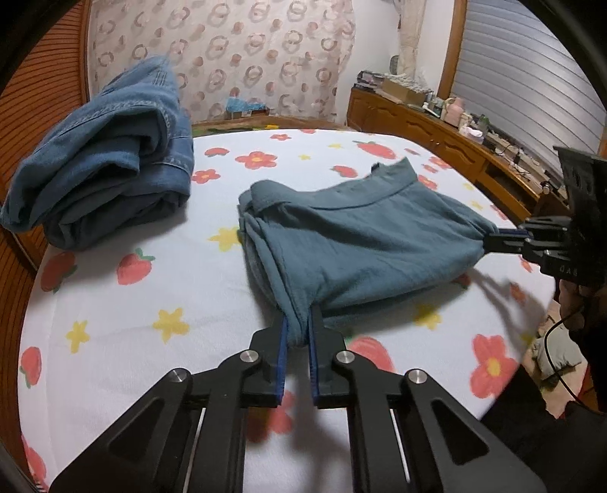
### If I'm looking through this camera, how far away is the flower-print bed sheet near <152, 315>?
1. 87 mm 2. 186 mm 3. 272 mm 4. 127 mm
4.

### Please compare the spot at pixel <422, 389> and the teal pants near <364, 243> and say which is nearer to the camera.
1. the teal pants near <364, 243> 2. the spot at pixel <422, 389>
2.

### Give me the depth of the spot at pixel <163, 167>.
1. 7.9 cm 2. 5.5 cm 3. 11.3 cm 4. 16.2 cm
4.

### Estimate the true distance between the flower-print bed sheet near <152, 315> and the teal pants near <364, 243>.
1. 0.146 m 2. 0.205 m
1.

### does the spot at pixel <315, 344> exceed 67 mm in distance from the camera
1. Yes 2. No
1.

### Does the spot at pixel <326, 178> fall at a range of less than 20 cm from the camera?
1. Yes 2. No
2.

